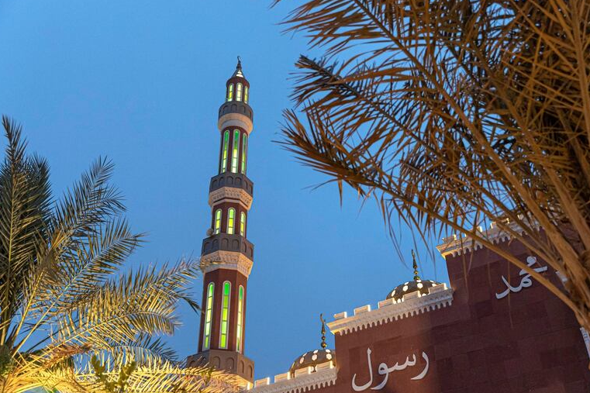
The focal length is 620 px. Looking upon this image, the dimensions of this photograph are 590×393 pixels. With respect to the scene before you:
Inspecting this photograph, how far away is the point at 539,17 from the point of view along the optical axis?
3.51 m

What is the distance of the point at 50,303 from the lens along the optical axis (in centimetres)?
715

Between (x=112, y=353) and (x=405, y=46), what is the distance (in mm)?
5454

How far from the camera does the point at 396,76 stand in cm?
364

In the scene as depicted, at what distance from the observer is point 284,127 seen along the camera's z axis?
3.73 metres

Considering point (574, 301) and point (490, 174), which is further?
point (490, 174)

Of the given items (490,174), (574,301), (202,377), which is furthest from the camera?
(202,377)

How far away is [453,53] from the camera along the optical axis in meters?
3.86

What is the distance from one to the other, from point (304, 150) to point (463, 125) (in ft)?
3.92

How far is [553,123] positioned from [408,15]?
1.14 meters

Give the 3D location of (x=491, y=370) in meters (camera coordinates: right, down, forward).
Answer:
(3.63, 3.23, 11.51)

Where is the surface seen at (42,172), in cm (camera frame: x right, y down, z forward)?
(-340, -32, 841)

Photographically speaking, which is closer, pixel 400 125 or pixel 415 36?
pixel 415 36

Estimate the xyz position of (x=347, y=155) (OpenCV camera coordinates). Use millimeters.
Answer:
(315, -246, 3726)

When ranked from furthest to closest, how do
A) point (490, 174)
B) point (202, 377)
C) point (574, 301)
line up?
point (202, 377)
point (490, 174)
point (574, 301)

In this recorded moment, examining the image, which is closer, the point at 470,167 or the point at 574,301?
the point at 574,301

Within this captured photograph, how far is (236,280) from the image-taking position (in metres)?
19.0

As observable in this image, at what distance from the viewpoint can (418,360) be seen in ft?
40.9

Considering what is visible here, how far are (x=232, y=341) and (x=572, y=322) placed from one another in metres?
10.1

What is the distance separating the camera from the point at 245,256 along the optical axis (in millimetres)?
19545

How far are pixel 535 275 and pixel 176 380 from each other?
17.8 feet

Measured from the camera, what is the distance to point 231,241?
19.4m

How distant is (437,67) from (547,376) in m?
8.96
